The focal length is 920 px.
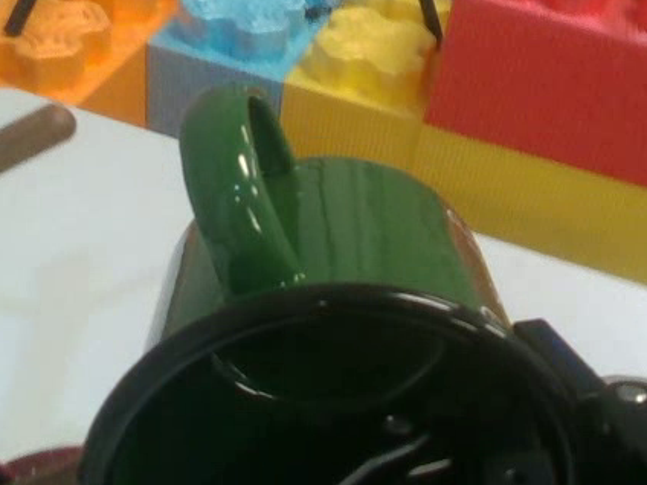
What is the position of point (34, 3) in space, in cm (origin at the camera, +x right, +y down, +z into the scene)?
(-27.2, -22.6, 88.1)

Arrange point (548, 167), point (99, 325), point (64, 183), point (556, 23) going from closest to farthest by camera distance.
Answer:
point (99, 325)
point (64, 183)
point (556, 23)
point (548, 167)

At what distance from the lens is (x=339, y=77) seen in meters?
0.971

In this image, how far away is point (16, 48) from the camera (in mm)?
866

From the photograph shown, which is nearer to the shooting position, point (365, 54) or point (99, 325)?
point (99, 325)

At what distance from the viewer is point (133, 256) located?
62.3cm

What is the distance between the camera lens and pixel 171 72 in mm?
1003

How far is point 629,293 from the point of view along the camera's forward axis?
65.6 cm

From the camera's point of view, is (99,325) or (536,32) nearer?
(99,325)

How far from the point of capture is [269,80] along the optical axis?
97.9 cm

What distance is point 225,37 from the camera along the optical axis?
986 mm

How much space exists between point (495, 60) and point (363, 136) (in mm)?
173

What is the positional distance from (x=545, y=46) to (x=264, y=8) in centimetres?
31.9

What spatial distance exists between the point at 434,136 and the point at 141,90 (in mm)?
323

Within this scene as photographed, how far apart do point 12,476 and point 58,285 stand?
0.922ft

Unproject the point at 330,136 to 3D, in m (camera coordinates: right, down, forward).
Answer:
(0.007, -0.115, 0.998)

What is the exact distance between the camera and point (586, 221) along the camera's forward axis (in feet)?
3.159

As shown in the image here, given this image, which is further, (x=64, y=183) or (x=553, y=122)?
(x=553, y=122)

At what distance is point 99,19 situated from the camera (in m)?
0.936

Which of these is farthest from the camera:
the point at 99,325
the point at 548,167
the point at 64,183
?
the point at 548,167

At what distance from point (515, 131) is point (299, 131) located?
236 mm

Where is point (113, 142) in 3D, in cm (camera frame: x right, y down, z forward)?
(-15.9, -7.6, 70.8)

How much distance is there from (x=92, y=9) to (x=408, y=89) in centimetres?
33.3
